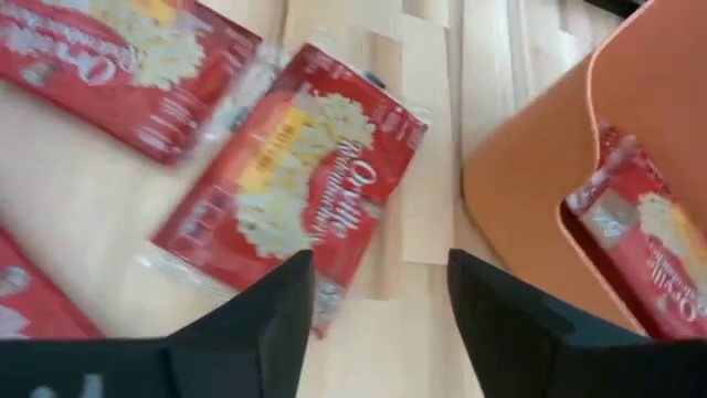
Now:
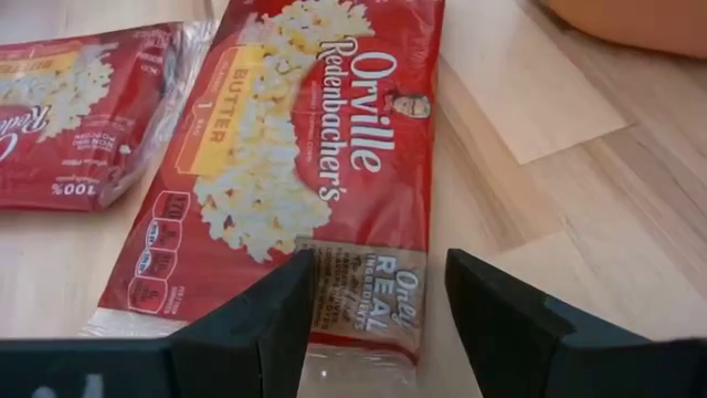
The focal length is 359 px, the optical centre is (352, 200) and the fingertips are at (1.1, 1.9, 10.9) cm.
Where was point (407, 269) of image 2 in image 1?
[337, 294]
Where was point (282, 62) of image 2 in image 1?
[315, 137]
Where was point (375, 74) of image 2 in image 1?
[362, 179]
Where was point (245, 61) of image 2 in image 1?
[293, 121]
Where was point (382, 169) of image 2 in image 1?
[345, 238]
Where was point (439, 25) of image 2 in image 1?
[406, 165]
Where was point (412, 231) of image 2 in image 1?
[344, 276]
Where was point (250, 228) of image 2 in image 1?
[262, 236]
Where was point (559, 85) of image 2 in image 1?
[438, 231]
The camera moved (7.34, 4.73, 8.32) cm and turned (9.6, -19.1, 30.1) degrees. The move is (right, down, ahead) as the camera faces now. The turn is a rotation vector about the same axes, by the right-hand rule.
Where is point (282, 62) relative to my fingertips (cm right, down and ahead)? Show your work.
Match in image 1: (315, 137)
Lens distortion: small
Corrected for the turn = (315, 137) rotated by (-9.6, 19.1, -30.1) degrees = (419, 191)
Parallax in x = 419 - 282 = 137 px
Pixels from centre = 419 - 352 = 67 px
Depth = (focal length · move right - pixels from centre · move ahead) / parallax = (359 · 7.34 - 67 · 8.32) / 137 = (2635.06 - 557.44) / 137 = 2077.62 / 137 = 15.2 cm
Right of the camera = (x - centre x) · depth / focal length = (282 - 352) · 15.2 / 359 = -3.0 cm
Down from the camera = (y - centre y) · depth / focal length = (62 - 200) · 15.2 / 359 = -5.8 cm
From the fingertips = (right, down, depth) - fingertips = (-3.0, -5.8, 15.2) - (1.1, 1.9, 10.9) = (-4.1, -7.7, 4.3) cm
Would closing now pinch that exact spot? no
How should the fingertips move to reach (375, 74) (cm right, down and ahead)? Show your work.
Match in image 1: (362, 179)
Lens distortion: small
Corrected for the turn = (362, 179) rotated by (-9.6, 19.1, -30.1) degrees = (485, 203)
Parallax in y = 203 - 74 = 129 px
Pixels from centre = 203 - 200 = 3 px
Depth = (focal length · move down - pixels from centre · move ahead) / parallax = (359 · 4.73 - 3 · 8.32) / 129 = (1698.07 - 24.96) / 129 = 1673.11 / 129 = 13.0 cm
Right of the camera = (x - centre x) · depth / focal length = (375 - 352) · 13.0 / 359 = 0.8 cm
Down from the camera = (y - centre y) · depth / focal length = (74 - 200) · 13.0 / 359 = -4.6 cm
From the fingertips = (right, down, depth) - fingertips = (0.8, -4.6, 13.0) - (1.1, 1.9, 10.9) = (-0.3, -6.5, 2.1) cm
Would closing now pinch that exact spot? no
